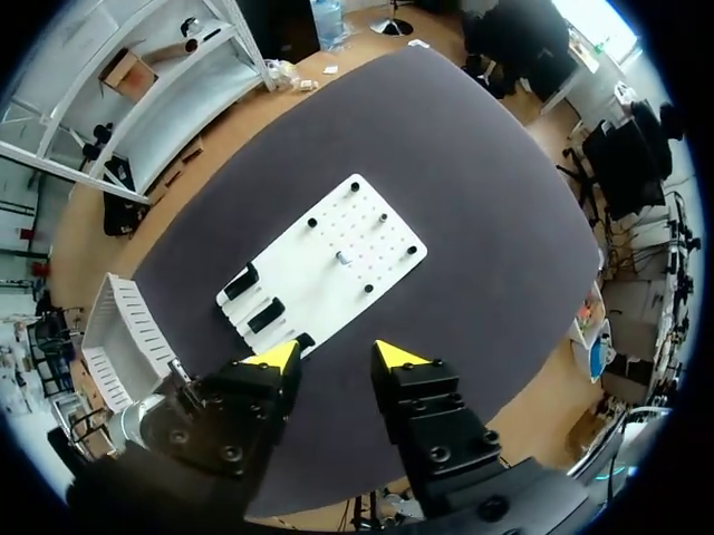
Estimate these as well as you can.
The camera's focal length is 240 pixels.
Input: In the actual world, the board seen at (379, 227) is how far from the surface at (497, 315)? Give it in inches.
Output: 9.4 inches
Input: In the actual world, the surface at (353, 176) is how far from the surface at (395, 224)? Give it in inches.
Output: 3.7 inches
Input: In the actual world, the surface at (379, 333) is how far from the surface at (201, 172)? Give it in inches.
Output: 55.4 inches
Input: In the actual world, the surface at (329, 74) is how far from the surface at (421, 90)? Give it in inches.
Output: 48.2 inches
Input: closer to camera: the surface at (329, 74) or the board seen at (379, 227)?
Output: The board seen at (379, 227)
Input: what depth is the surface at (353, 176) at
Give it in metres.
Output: 0.337 metres
